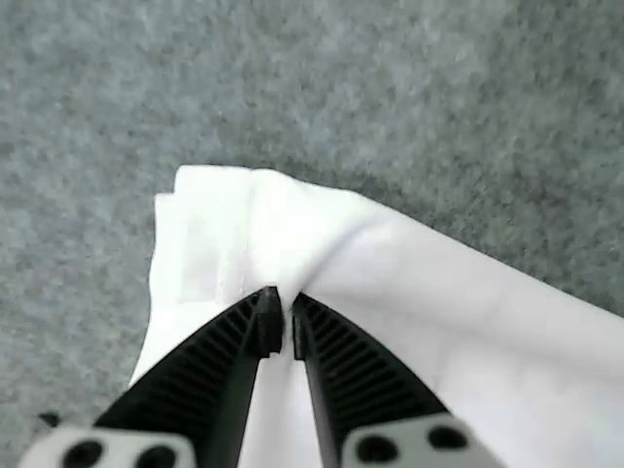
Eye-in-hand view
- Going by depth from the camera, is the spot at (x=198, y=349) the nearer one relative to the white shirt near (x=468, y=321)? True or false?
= true
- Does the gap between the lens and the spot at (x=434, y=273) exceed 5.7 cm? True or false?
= true
